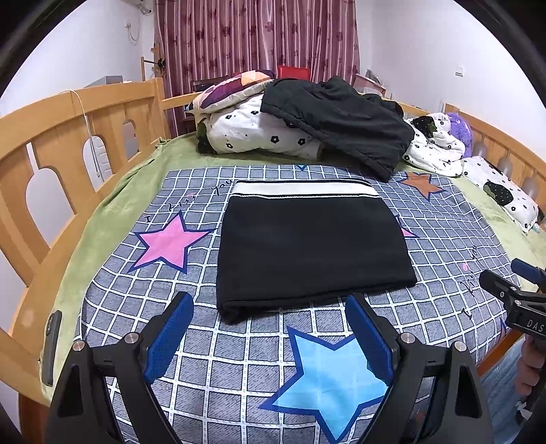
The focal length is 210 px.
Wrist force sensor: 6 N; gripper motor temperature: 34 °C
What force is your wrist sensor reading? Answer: 6 N
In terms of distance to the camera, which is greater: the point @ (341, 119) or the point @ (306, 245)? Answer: The point @ (341, 119), by depth.
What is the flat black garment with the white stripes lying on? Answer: It is lying on a checked bedsheet with stars on it.
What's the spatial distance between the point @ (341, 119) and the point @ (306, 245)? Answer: About 47.2 cm, straight-line.
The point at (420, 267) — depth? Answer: Around 32.0 cm.
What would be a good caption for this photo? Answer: A dark piece of clothing is laid out on a wooden bed while more fabric is heaped at the far end.
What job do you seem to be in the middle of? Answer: Folding clothes
